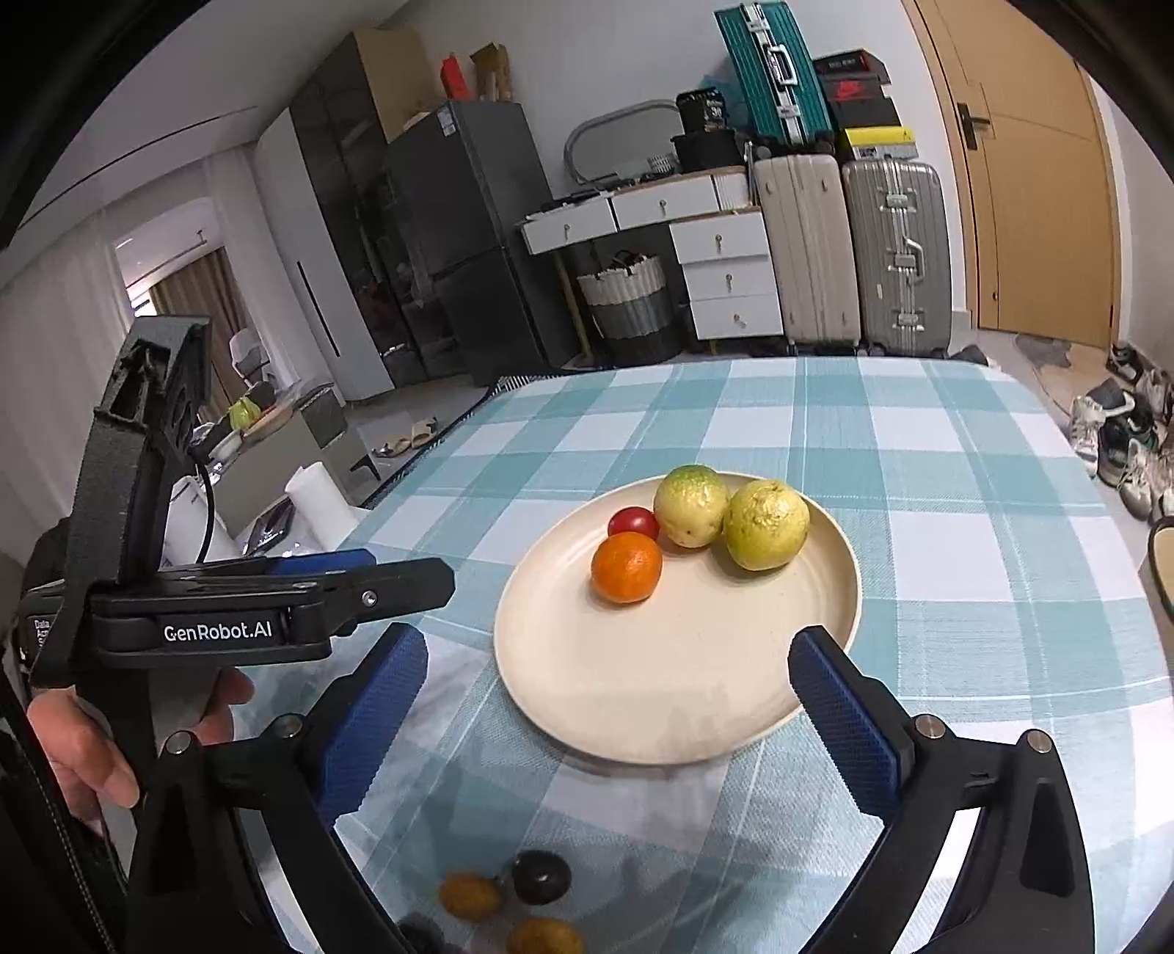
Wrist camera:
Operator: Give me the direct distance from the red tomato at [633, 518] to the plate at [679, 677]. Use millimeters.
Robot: My estimate is 102 mm.
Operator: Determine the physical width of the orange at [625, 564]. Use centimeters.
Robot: 3.9 cm
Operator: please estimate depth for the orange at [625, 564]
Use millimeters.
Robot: It's about 241 mm away.
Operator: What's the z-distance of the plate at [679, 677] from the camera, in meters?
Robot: It's roughly 0.210 m from the lens.
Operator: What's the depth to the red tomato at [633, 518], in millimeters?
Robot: 274 mm, roughly.
